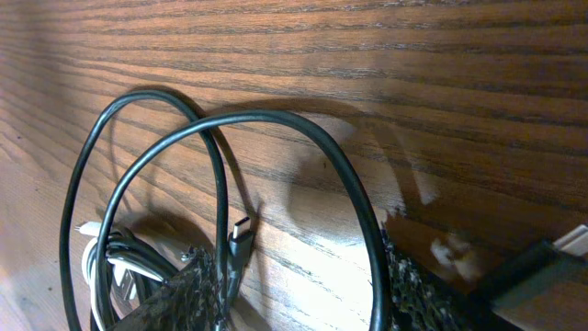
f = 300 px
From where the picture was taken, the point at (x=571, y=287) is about 72 mm away.
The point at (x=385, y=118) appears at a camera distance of 88 mm.
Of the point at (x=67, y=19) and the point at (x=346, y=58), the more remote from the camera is the point at (x=67, y=19).
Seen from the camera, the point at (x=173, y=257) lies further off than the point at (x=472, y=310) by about 104 mm.
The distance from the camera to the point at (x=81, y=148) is 200 mm.
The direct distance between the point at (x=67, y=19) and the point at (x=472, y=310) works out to 234 mm.
